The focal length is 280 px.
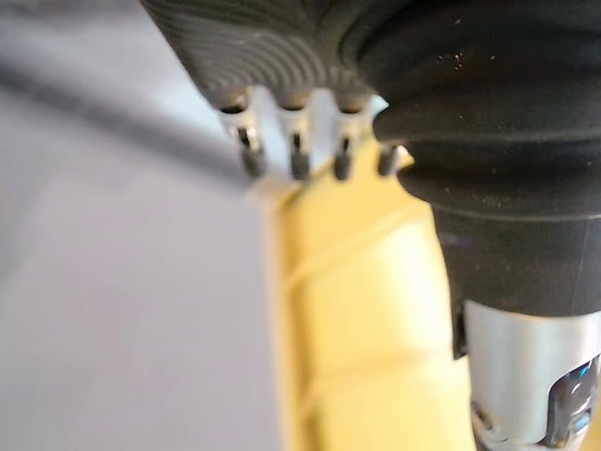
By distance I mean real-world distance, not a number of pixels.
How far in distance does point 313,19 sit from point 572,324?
0.281 feet

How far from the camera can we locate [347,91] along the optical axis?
9.5 cm

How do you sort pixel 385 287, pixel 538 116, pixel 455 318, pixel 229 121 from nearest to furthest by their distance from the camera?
1. pixel 538 116
2. pixel 455 318
3. pixel 229 121
4. pixel 385 287

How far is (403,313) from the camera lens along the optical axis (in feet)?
0.679

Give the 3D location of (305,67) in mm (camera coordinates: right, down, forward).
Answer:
(-1, -48, 82)

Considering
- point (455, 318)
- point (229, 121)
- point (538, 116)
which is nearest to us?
point (538, 116)

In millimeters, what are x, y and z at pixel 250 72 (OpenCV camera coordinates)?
(-19, -51, 89)

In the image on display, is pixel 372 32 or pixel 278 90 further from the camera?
pixel 278 90

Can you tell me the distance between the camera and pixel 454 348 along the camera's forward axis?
0.260ft

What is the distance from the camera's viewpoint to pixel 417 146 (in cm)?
6.6

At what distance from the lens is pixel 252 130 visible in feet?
0.469

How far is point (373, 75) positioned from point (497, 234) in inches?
1.77

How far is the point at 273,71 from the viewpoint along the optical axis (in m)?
0.086

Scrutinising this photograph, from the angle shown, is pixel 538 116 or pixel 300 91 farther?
pixel 300 91

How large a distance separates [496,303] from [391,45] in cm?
6.1

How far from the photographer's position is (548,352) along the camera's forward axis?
0.061 metres

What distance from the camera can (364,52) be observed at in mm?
63

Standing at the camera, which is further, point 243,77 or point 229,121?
point 229,121

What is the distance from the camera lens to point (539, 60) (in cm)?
4.9

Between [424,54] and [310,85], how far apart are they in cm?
4.5

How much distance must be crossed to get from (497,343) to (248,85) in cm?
10.5

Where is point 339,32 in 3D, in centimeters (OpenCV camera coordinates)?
(0.6, -4.5, 6.3)

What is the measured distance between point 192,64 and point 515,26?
0.081 metres
